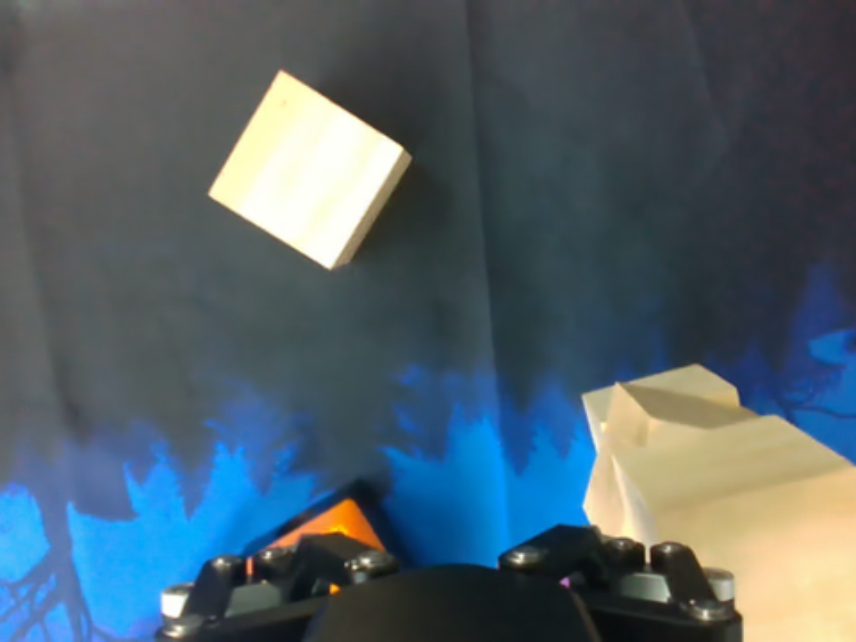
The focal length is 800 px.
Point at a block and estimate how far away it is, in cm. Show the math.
Location: (312, 168)
Opposite edges: (273, 233), (347, 112)
Apparent size = √((347 - 273)² + (233 - 112)²) = 142 px
Actual size ≈ 5.9 cm
Distance from the camera = focal length × actual size / apparent size = 800 × 5.9 / 142 = 33.2 cm
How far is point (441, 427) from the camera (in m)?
0.410
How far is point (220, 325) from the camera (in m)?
0.402
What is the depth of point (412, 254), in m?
0.399
